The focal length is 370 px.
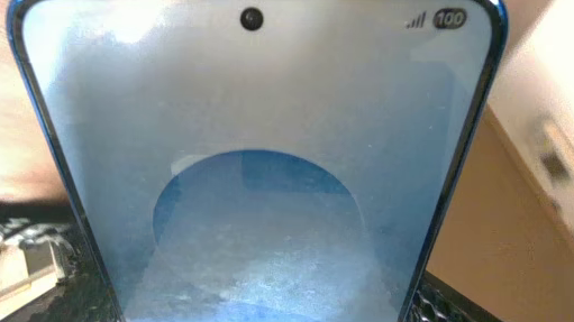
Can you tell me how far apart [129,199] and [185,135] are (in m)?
0.019

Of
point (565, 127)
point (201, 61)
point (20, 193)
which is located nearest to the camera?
point (201, 61)

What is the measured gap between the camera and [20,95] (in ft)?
0.850

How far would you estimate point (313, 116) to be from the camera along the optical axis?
6.3cm

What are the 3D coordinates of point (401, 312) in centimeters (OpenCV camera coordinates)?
(2.8, 3.8, 9.2)

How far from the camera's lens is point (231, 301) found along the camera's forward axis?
0.288 feet

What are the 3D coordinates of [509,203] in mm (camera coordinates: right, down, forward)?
(517, 99, 877)

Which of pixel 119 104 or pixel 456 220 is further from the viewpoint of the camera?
pixel 456 220

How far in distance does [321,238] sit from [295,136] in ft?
0.084

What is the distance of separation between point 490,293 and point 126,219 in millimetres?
963

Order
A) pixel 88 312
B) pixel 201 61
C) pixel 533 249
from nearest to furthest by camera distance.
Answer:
pixel 201 61 → pixel 88 312 → pixel 533 249

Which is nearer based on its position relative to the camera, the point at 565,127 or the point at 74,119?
the point at 74,119

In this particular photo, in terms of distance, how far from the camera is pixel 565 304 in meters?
0.818

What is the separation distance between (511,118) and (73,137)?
3.131 feet

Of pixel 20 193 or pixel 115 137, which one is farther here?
pixel 20 193

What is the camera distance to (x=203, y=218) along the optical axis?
0.074 meters

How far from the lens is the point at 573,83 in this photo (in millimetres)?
588

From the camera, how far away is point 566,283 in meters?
0.825

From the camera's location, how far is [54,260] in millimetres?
499

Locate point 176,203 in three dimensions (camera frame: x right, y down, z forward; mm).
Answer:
(-22, 8, 72)

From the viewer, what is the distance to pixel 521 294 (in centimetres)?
83.7

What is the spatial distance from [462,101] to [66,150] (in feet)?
0.230
